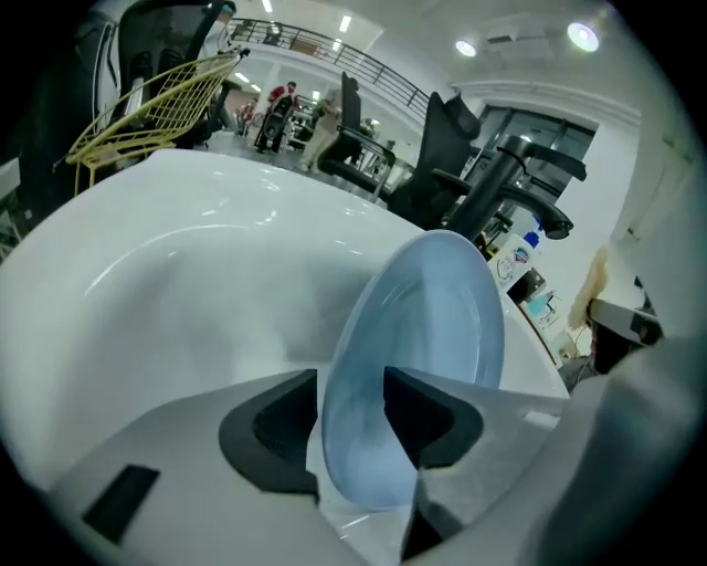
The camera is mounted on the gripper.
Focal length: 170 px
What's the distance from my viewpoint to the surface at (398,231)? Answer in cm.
The camera is 18.8 cm from the surface at (398,231).
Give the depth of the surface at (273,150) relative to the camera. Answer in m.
Maybe 2.482 m.
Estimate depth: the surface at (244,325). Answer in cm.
Maybe 8.5 cm.
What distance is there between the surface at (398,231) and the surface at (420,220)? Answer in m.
approx 0.511 m
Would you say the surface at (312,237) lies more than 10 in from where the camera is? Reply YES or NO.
NO.
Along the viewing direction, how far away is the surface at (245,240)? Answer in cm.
Its depth is about 9.2 cm.
